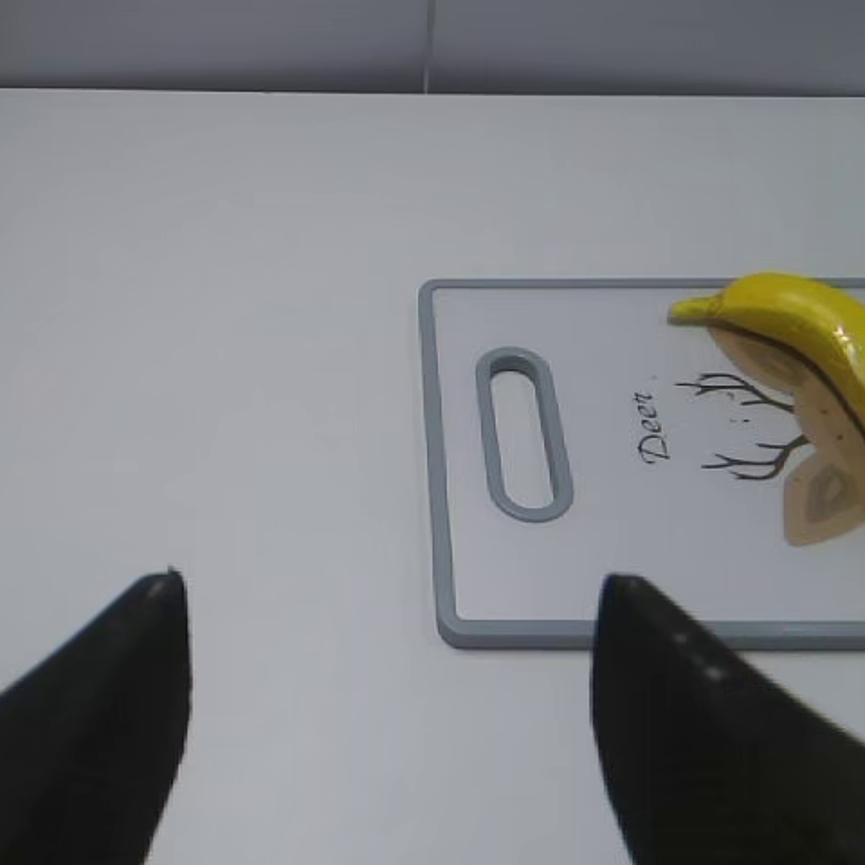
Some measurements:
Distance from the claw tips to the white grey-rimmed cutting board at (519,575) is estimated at 28 centimeters.
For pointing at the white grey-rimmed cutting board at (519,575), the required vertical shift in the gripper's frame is down.
